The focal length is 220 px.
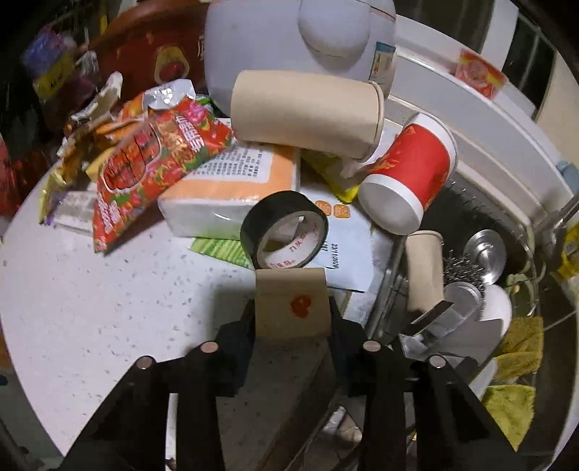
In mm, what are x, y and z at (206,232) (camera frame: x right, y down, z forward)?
(-58, -13, 144)

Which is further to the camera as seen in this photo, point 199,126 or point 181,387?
point 199,126

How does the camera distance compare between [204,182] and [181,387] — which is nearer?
[181,387]

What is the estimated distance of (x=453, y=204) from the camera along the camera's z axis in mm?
236

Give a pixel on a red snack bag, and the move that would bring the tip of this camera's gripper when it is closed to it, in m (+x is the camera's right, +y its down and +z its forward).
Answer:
(151, 159), offset (-0.095, -0.098, -0.011)

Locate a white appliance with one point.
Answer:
[297, 43]

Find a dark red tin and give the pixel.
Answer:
[156, 54]

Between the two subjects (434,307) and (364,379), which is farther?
(434,307)

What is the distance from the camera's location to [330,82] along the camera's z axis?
0.341 ft

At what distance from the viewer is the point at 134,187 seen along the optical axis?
0.396 feet

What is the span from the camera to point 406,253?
0.17m

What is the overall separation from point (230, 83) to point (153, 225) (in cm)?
14.0

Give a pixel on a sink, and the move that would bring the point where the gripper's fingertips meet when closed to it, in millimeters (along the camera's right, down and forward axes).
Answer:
[480, 253], offset (261, -34, 97)

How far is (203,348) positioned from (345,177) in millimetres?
155

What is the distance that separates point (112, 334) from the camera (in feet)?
0.36

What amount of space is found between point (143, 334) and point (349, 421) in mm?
141

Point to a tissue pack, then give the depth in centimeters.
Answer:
(231,189), 12.3 centimeters

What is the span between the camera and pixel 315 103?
0.10 meters

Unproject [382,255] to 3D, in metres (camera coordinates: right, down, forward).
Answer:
(0.071, 0.003, 0.164)

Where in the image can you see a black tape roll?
(286,228)

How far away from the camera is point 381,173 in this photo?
0.439 ft

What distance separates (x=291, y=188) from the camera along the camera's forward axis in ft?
0.43

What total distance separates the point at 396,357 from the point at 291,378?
0.07 m
